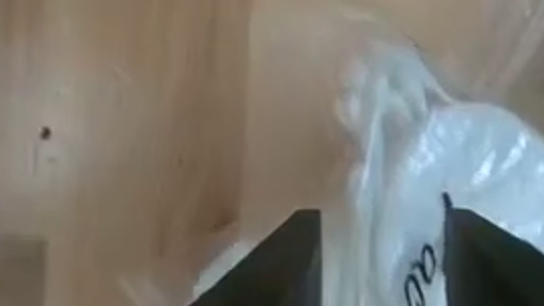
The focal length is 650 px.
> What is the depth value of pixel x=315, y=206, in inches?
about 6.3 in
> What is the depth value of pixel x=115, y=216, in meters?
about 0.156 m
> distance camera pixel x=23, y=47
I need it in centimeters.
about 15.4 cm
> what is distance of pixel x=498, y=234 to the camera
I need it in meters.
about 0.092 m
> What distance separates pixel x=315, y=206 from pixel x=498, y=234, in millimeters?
about 71 mm
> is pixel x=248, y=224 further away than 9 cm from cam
yep
